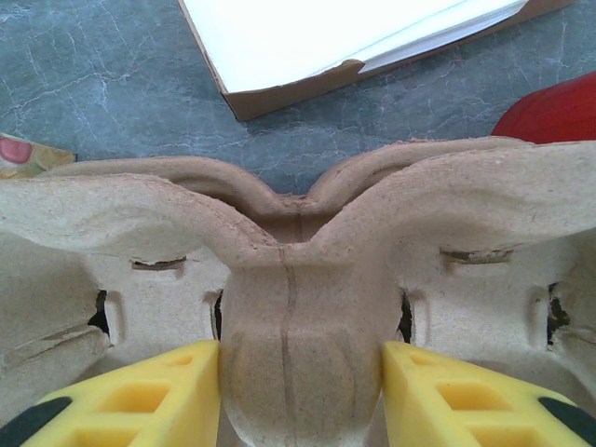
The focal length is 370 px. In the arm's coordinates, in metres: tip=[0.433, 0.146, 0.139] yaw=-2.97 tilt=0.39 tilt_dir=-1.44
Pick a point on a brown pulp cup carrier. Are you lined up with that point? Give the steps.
Brown pulp cup carrier: at (298, 233)
Where the gripper would land: (303, 357)
Error right in the picture ≈ -0.001 m
Error up in the picture ≈ 0.030 m
Picture right, in the arm's axes = (cos(yaw), sin(yaw)) = (cos(-2.97), sin(-2.97)) = (-0.985, -0.171)
Picture up, in the arm's axes = (-sin(yaw), cos(yaw)) = (0.171, -0.985)
Move = error right × picture right + error up × picture up = -0.001 × (-0.985, -0.171) + 0.030 × (0.171, -0.985) = (0.006, -0.029) m
Goal = tip + move = (0.433, 0.146) + (0.006, -0.029) = (0.439, 0.117) m
Distance to move = √(0.006² + (-0.029)²) = 0.030 m
Lined up (within 0.02 m)? 0.030 ≥ 0.02, so no
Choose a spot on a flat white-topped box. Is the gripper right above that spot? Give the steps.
Flat white-topped box: at (325, 38)
Where the gripper would land: (303, 357)
Error right in the picture ≈ 0.012 m
Error up in the picture ≈ 0.112 m
Picture right, in the arm's axes = (cos(yaw), sin(yaw)) = (cos(-2.97), sin(-2.97)) = (-0.985, -0.171)
Picture up, in the arm's axes = (-sin(yaw), cos(yaw)) = (0.171, -0.985)
Move = error right × picture right + error up × picture up = 0.012 × (-0.985, -0.171) + 0.112 × (0.171, -0.985) = (0.007, -0.112) m
Goal = tip + move = (0.433, 0.146) + (0.007, -0.112) = (0.440, 0.034) m
Distance to move = √(0.007² + (-0.112)²) = 0.112 m
Lined up (within 0.02 m)? 0.112 ≥ 0.02, so no
